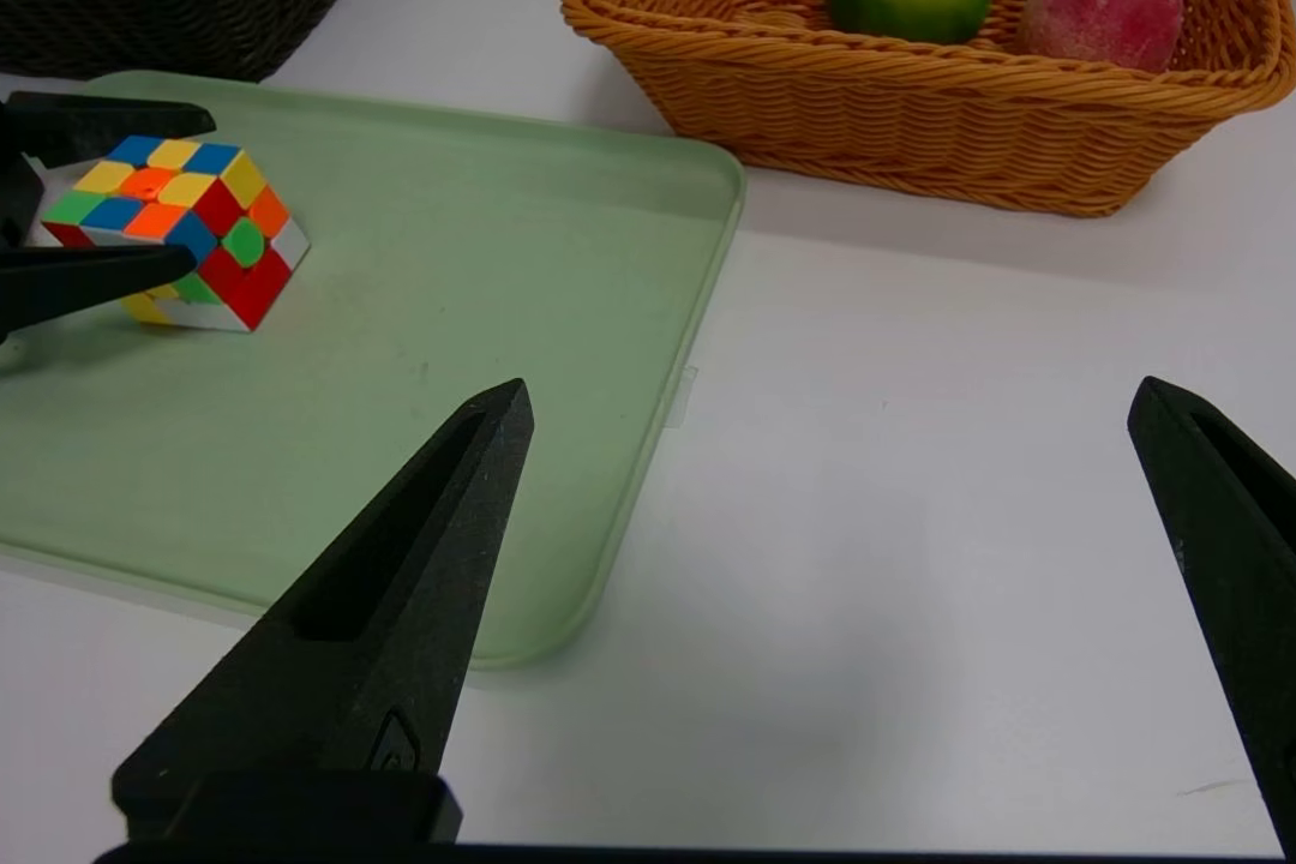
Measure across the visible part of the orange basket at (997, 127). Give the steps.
Physical size ≈ 24.7 cm
Opposite edges: (658, 108), (1263, 108)
Apparent size = 1263 - 658 = 605 px
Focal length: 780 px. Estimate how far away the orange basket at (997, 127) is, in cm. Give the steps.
Depth = focal length · physical size / apparent size = 780 · 24.7 / 605 = 31.8 cm
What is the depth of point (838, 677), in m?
0.250
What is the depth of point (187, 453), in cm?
30.2
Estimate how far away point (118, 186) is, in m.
0.304
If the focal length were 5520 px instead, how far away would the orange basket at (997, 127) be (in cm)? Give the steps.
Depth = focal length · physical size / apparent size = 5520 · 24.7 / 605 = 225.4 cm
